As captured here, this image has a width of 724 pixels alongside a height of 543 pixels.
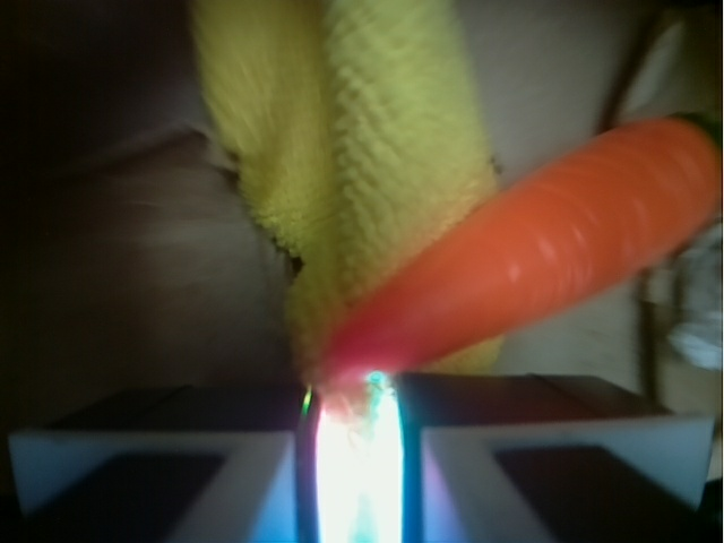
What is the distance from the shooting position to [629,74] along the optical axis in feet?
0.29

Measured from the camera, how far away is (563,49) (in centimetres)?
8.7
